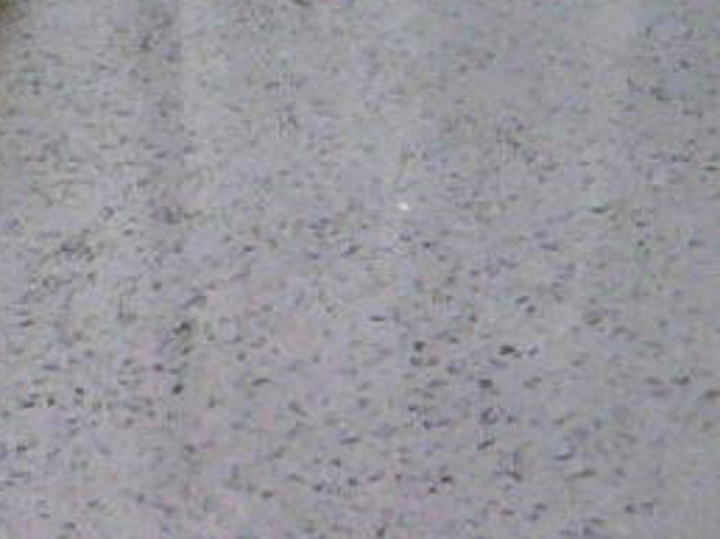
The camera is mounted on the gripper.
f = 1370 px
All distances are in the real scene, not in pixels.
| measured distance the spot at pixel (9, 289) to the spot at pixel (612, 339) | 10.9 cm |
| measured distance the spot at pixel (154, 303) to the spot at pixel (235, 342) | 2.0 cm |
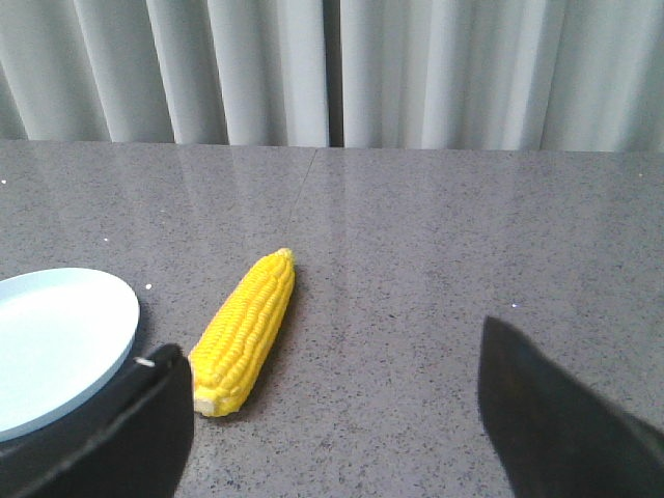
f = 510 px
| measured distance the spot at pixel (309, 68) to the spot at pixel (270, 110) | 10.3 cm |
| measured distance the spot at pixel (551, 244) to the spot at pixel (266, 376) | 32.1 cm |
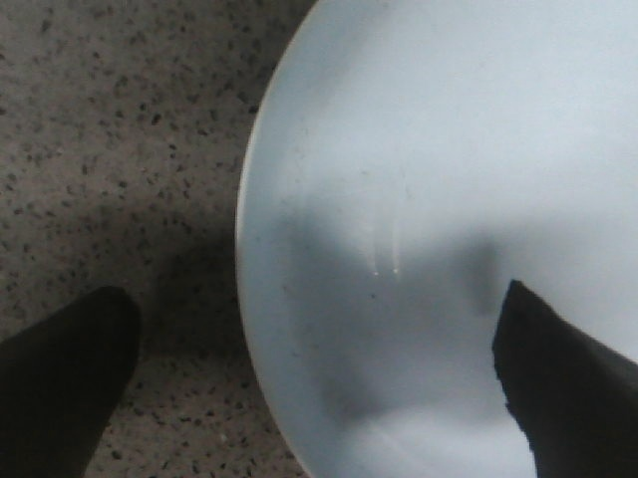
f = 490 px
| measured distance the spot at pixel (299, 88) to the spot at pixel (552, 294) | 8.8 cm |
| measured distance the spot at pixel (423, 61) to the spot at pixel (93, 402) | 10.9 cm |
